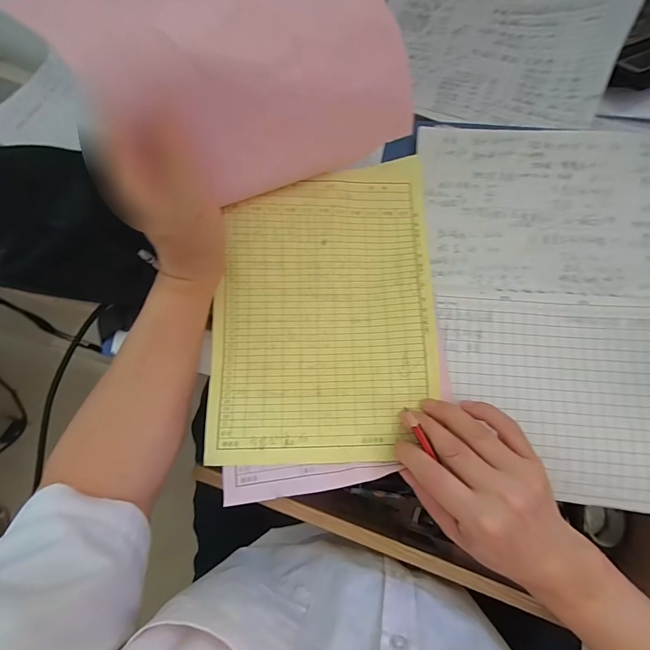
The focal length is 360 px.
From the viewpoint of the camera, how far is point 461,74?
1.350ft

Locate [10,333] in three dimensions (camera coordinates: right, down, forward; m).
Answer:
(-0.988, 0.025, 1.136)

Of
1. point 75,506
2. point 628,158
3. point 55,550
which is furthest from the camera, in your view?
point 628,158

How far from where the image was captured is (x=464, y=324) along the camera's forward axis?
0.32 metres

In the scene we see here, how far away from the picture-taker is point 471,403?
28.3 centimetres

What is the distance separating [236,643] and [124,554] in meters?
0.10

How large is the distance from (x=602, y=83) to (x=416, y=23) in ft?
0.71

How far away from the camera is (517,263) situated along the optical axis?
33.2 cm

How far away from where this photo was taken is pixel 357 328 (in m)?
0.33

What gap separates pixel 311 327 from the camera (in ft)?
1.06

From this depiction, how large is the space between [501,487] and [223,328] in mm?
246

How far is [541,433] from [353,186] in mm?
270

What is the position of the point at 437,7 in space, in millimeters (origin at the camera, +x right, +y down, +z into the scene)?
(136, -383, 436)

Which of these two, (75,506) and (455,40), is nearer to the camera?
(75,506)

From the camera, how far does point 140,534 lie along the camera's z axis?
0.27 m

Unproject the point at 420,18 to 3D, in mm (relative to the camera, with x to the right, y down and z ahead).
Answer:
(115, -369, 435)

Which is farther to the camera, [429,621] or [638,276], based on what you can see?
[638,276]

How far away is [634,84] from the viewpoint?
353 mm

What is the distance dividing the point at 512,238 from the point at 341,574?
0.34 metres

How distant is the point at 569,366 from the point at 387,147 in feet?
0.90

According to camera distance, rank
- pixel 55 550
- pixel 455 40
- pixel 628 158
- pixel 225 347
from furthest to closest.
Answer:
pixel 455 40 → pixel 628 158 → pixel 225 347 → pixel 55 550

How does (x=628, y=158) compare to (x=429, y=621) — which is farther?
(x=628, y=158)

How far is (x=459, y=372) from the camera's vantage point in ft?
1.01
